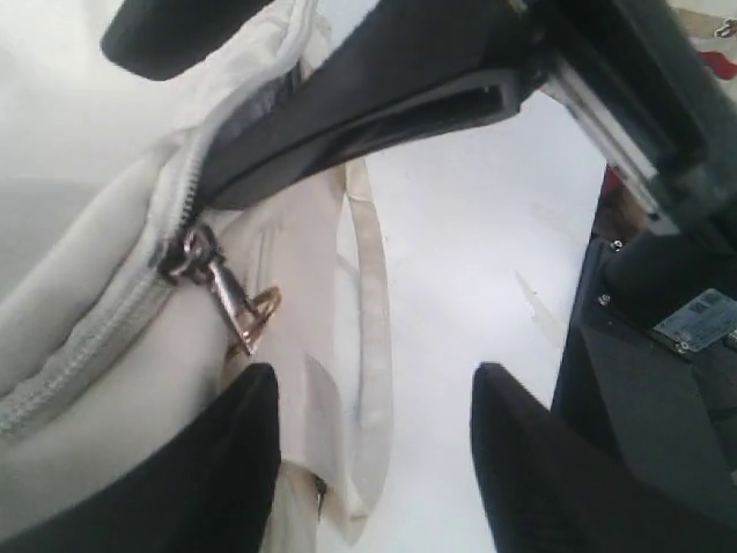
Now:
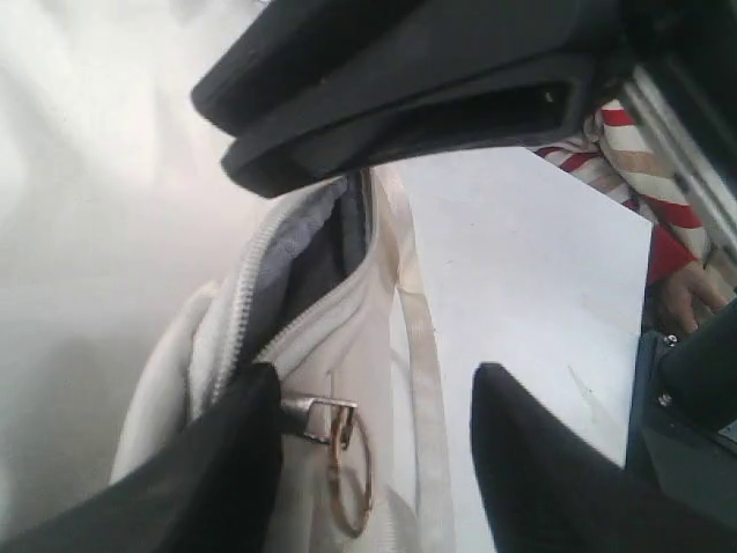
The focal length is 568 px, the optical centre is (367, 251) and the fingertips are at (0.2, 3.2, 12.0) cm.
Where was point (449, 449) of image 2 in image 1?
[392, 340]
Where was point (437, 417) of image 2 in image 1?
[383, 314]
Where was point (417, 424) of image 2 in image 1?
[363, 321]
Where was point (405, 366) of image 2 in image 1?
[354, 271]
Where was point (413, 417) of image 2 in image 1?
[360, 316]
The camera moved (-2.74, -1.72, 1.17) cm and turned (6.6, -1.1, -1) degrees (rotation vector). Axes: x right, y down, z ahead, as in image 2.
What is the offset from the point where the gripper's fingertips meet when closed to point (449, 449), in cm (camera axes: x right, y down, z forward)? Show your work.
Match in image 1: (392, 340)
Lens distortion: small
With the camera's turn undone = (392, 340) rotated by (-6.6, 1.1, 1) degrees = (402, 409)
Shift in x = 402 − 449 = -47 px
Pixels from centre = 402 − 367 = 35 px
Depth = (focal length × move right − pixels from centre × move ahead) ÷ shift = (568 × (-2.74) − 35 × 1.17) ÷ (-47) = (-1556.32 − 40.95) ÷ (-47) = -1597.27 ÷ (-47) = 34.0 cm
Right of the camera ≈ 4.9 cm
Down from the camera ≈ 11.7 cm
From the fingertips = (right, down, depth) − fingertips = (4.9, 11.7, 34.0) − (0.2, 3.2, 12.0) = (4.7, 8.5, 22.0) cm
Would the fingertips close on that exact spot? no
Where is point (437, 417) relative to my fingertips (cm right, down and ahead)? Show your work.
Match in image 1: (383, 314)
Lens distortion: small
With the camera's turn undone = (383, 314) rotated by (-6.6, 1.1, 1) degrees = (393, 382)
Shift in x = 393 − 437 = -44 px
Pixels from centre = 393 − 367 = 26 px
Depth = (focal length × move right − pixels from centre × move ahead) ÷ shift = (568 × (-2.74) − 26 × 1.17) ÷ (-44) = (-1556.32 − 30.42) ÷ (-44) = -1586.74 ÷ (-44) = 36.1 cm
Right of the camera ≈ 4.4 cm
Down from the camera ≈ 10.4 cm
From the fingertips = (right, down, depth) − fingertips = (4.4, 10.4, 36.1) − (0.2, 3.2, 12.0) = (4.2, 7.2, 24.1) cm
Would the fingertips close on that exact spot? no
